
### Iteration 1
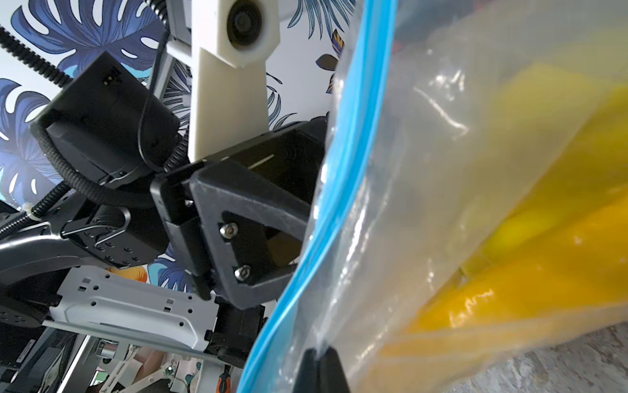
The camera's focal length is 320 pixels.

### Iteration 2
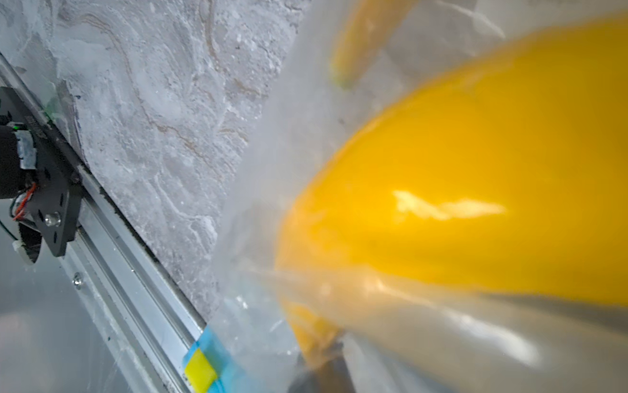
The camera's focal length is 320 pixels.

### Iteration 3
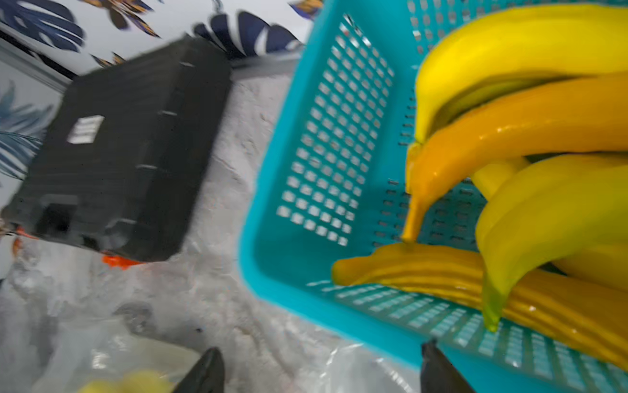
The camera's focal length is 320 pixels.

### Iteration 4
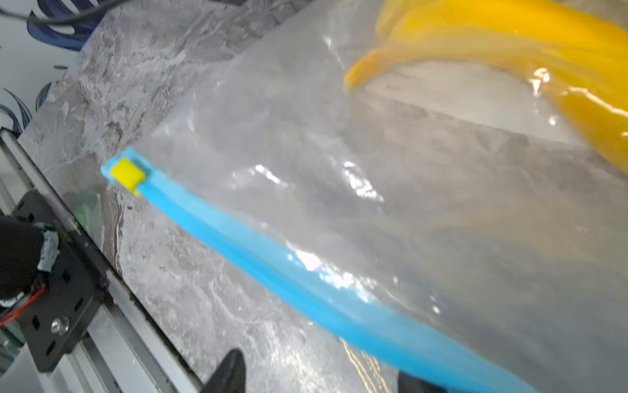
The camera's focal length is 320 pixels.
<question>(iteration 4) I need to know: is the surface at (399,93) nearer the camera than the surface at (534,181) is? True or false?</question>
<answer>false</answer>
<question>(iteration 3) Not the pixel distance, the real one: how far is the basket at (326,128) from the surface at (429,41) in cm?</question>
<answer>12.4</answer>
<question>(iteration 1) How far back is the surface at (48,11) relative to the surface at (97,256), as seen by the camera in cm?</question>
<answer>32.1</answer>
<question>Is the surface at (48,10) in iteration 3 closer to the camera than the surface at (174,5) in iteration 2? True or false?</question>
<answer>false</answer>
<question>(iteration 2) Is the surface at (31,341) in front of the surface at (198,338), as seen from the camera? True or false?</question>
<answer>false</answer>
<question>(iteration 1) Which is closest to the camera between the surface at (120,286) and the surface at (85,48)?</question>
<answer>surface at (120,286)</answer>
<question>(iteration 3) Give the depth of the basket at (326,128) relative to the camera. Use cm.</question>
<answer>24.6</answer>
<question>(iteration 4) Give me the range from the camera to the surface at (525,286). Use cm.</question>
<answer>14.6</answer>
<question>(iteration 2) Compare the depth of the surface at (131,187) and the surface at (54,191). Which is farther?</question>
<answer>surface at (54,191)</answer>
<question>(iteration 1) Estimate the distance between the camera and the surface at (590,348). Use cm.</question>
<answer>17.7</answer>
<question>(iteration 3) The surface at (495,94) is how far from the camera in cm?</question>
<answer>18.6</answer>
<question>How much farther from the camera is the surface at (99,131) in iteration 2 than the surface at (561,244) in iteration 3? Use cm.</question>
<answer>11.1</answer>
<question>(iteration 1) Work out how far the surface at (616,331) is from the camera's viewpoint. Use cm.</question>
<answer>16.9</answer>
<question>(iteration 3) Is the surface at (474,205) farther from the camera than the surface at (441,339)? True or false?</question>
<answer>true</answer>
